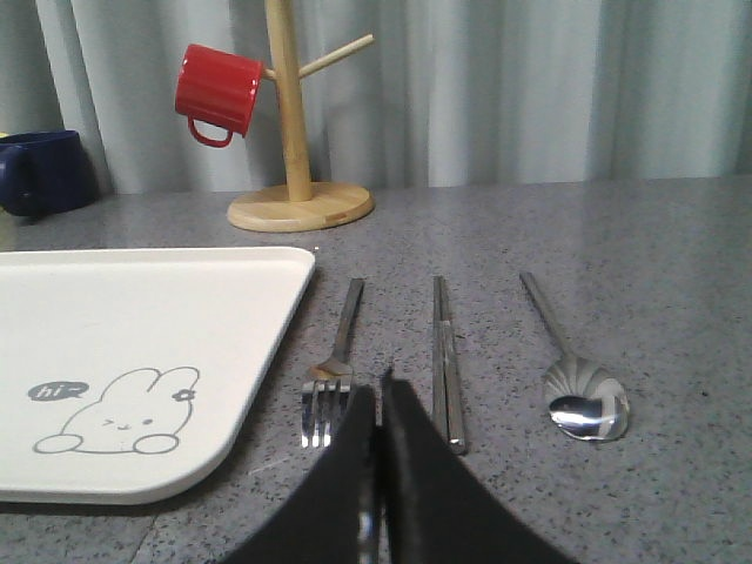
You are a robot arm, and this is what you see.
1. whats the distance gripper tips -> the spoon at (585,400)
Close to 183 mm.
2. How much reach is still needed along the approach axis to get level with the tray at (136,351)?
207 mm in the pointing direction.
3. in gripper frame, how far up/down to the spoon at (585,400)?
Move 81 mm down.
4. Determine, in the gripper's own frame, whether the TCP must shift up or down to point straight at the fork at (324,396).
Move down.
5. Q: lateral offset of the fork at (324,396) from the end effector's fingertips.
26 mm left, approximately.
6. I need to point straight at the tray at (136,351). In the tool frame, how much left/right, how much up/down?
You'd move 144 mm left and 97 mm down.
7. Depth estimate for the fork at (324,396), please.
Close to 267 mm.
